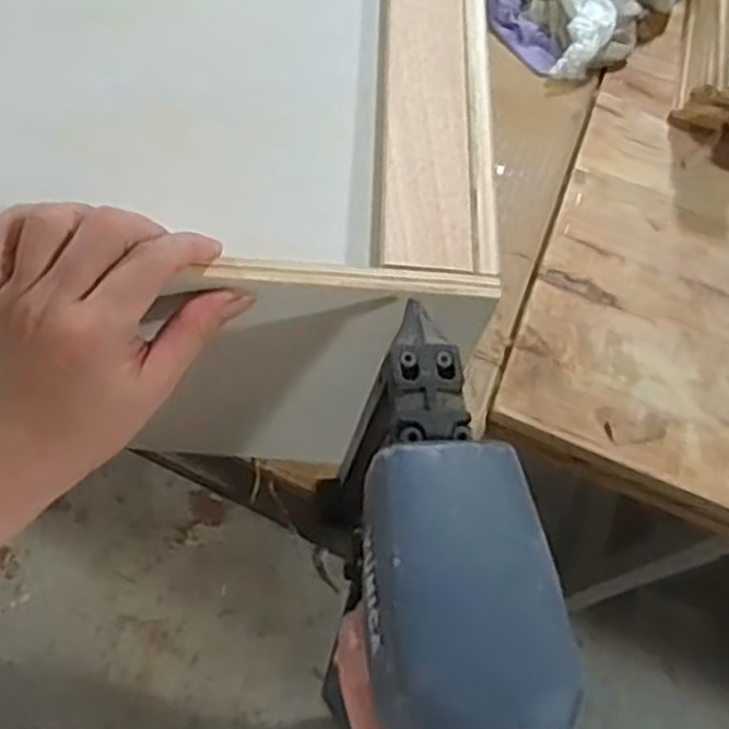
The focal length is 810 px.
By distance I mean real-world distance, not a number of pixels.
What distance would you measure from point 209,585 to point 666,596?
28.54 inches

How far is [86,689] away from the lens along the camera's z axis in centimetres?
127.7

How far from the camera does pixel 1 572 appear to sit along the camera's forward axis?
1.295 meters

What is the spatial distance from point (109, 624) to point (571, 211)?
99.1 centimetres

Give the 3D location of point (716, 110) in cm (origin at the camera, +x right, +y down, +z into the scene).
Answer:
(31.6, -23.0, 72.2)

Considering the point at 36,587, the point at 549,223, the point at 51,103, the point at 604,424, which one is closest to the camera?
the point at 51,103

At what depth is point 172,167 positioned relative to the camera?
42.9cm

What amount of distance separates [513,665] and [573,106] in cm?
61.1

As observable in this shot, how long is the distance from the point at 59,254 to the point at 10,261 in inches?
0.95

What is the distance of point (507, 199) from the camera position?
715 mm

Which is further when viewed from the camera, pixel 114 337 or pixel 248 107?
pixel 248 107

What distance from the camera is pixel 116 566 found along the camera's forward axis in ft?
4.378

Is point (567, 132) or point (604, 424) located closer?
point (604, 424)

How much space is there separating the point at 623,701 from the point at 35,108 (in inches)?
50.91

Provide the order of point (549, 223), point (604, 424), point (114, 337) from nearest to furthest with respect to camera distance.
1. point (114, 337)
2. point (604, 424)
3. point (549, 223)

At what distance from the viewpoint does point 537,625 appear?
278 mm

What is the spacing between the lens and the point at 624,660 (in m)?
1.380

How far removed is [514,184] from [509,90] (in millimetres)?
113

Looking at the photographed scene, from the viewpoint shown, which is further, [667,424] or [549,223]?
[549,223]

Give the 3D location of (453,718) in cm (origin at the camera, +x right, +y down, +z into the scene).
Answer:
(2.6, 10.3, 26.2)

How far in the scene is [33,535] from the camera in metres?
1.330

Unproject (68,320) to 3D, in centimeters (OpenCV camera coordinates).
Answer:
(-11.7, -1.8, 31.3)

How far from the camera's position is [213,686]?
1.305m
